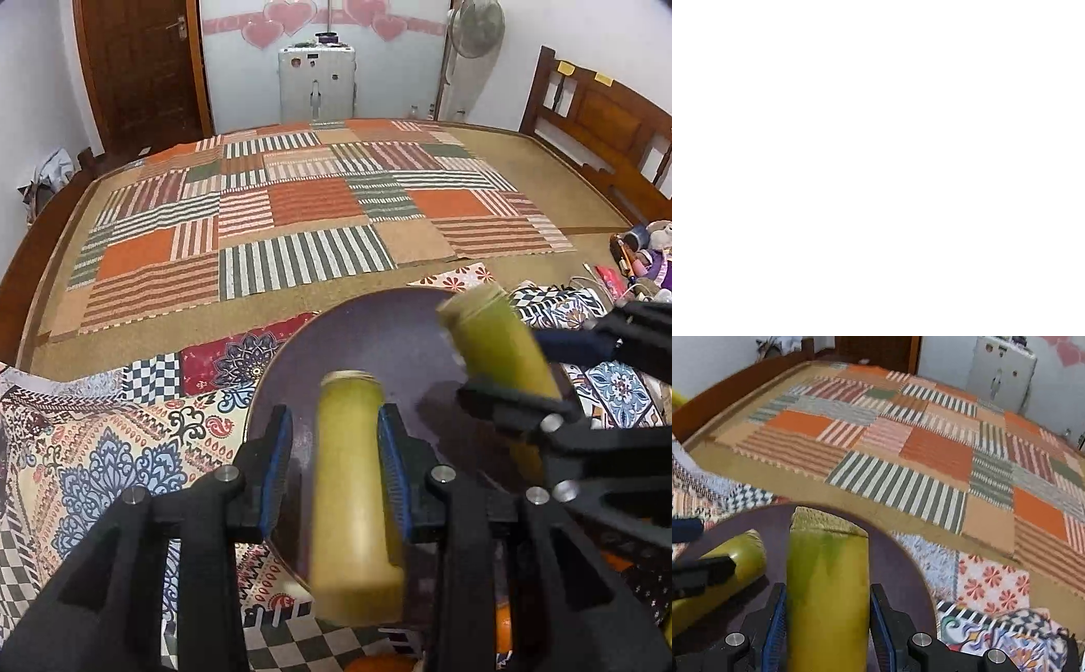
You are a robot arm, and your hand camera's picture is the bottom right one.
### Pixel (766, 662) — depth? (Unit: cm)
6.2 cm.

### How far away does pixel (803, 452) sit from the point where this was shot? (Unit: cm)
58.0 cm.

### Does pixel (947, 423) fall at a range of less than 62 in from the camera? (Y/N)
Y.

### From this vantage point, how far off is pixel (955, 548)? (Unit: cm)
44.7 cm.

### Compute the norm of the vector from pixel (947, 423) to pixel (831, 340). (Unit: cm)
221.9 cm.

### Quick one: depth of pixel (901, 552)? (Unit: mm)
174 mm.

